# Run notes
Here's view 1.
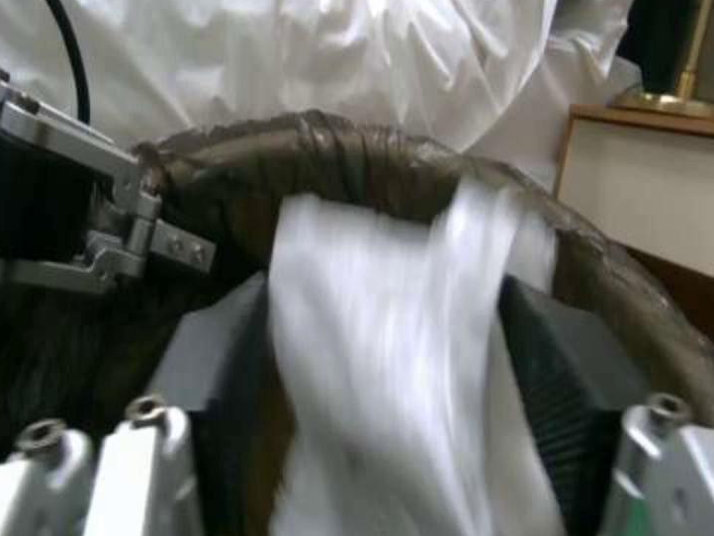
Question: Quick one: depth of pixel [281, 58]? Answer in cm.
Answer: 61.7 cm.

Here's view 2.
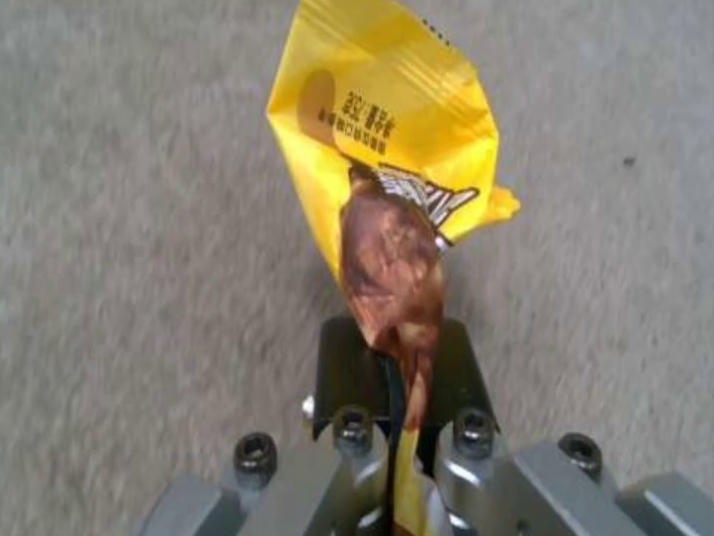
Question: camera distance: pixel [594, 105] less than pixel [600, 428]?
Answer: No.

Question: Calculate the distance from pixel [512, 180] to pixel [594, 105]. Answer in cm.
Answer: 7.4 cm.

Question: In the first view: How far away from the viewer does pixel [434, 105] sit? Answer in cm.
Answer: 72.7 cm.

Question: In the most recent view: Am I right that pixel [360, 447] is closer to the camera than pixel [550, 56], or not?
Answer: Yes.

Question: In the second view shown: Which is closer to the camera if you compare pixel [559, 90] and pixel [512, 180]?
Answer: Pixel [512, 180].

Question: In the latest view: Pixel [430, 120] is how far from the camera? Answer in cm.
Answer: 13.3 cm.

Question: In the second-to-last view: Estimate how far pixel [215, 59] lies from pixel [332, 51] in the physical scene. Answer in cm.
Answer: 15.8 cm.

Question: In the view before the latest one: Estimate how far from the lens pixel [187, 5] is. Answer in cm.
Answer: 55.7 cm.

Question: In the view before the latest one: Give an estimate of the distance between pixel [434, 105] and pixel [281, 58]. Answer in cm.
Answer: 23.9 cm.

